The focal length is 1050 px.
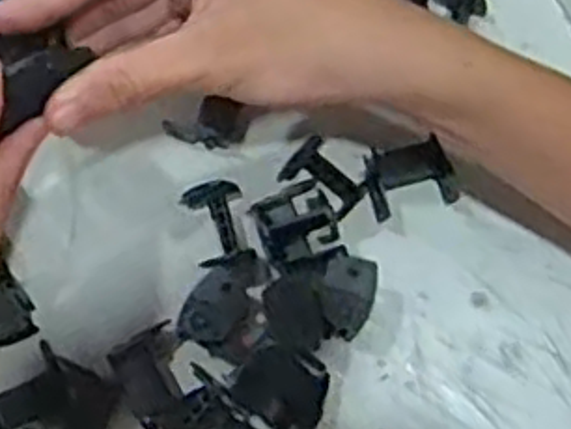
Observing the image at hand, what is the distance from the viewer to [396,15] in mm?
356

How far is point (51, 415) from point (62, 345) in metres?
0.03

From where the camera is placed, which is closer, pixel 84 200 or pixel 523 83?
pixel 523 83

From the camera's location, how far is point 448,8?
1.466 ft

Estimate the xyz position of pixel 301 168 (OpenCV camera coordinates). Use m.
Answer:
(0.007, -0.019, 0.432)

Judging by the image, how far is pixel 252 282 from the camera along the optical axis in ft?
1.39

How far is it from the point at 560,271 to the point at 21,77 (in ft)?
0.76

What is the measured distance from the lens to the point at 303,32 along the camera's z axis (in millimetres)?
344

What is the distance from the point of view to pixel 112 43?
0.38 m

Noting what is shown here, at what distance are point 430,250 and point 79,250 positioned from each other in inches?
5.65

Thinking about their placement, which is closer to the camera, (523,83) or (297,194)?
(523,83)

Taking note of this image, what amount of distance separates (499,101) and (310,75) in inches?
2.56

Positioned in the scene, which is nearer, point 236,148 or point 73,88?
point 73,88

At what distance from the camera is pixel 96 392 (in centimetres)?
40.7

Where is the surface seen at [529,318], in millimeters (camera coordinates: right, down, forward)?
(99, 42, 431)

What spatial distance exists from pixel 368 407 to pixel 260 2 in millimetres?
170

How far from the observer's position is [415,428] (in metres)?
0.42

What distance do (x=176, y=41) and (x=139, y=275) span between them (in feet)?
0.38

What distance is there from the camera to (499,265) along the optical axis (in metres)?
0.43

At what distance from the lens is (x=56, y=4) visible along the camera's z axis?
1.152 ft

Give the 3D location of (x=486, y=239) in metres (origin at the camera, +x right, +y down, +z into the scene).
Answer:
(0.083, 0.010, 0.435)
